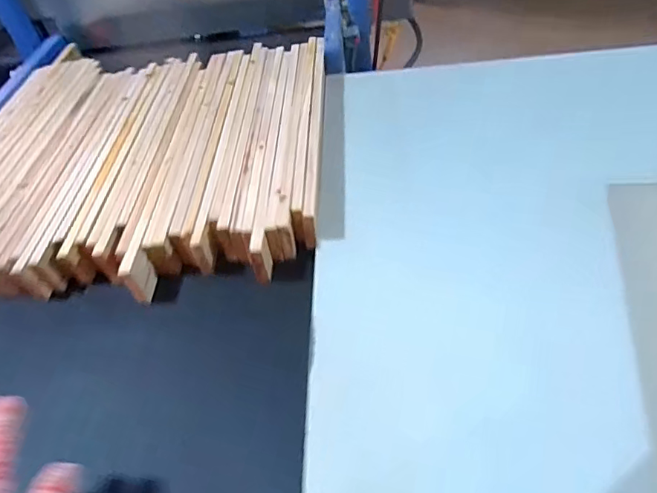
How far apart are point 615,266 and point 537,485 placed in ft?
0.900

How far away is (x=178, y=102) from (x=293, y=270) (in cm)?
41.0

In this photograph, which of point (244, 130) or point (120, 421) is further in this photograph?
point (244, 130)

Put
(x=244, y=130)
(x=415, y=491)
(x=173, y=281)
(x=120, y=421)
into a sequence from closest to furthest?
(x=415, y=491)
(x=120, y=421)
(x=173, y=281)
(x=244, y=130)

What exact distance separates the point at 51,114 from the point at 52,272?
0.374m

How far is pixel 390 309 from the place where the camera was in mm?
584

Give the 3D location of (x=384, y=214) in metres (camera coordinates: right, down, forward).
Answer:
(0.079, -0.046, 0.694)

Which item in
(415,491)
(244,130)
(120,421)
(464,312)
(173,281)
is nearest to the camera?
(415,491)

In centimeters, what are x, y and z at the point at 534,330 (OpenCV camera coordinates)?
(22.8, 9.3, 54.3)

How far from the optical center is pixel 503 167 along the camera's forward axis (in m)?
0.801

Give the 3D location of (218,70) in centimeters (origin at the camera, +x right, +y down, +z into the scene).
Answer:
(-20.2, -32.3, 90.0)

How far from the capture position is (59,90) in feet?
3.047

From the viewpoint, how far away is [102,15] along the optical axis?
115.2 cm

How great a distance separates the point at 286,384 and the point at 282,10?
979mm

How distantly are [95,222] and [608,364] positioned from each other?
0.625 metres

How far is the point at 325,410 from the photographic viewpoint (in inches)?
19.20

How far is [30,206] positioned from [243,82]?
0.391 metres

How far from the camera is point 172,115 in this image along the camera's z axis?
0.820 metres

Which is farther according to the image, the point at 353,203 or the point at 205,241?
the point at 353,203

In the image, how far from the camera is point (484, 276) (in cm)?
61.1

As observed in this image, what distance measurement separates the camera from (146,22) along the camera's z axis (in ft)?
3.667

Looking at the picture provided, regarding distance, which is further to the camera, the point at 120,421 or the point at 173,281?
the point at 173,281

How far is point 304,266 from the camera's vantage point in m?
0.634
